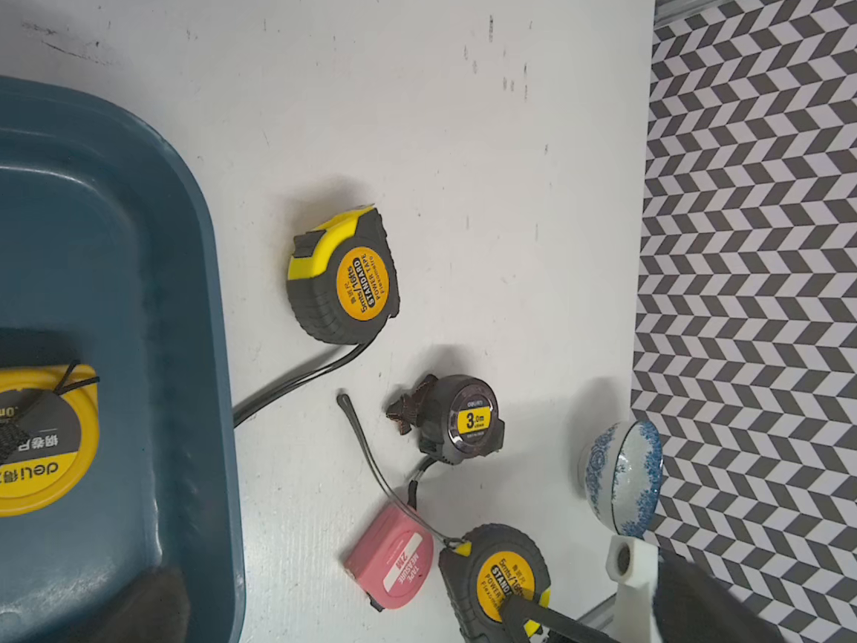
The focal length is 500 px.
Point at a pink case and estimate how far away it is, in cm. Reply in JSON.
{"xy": [390, 561], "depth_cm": 34.7}
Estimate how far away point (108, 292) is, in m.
0.24
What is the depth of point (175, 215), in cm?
21.2
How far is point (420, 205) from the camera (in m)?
0.40
